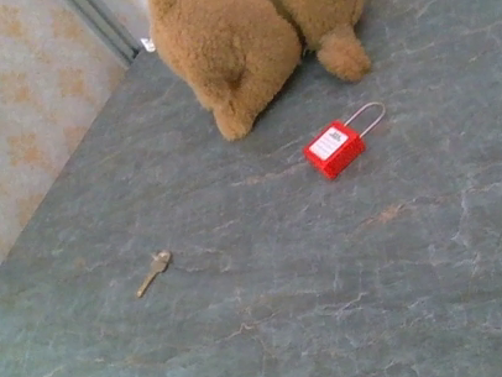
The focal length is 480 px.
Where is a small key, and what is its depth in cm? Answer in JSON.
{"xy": [162, 257], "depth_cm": 49.2}
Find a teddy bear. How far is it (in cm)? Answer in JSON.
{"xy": [234, 40], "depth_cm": 47.8}
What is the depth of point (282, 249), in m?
0.431
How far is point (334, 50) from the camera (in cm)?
49.9
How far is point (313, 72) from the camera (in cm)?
55.2
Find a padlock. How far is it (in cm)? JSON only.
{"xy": [339, 145], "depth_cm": 43.8}
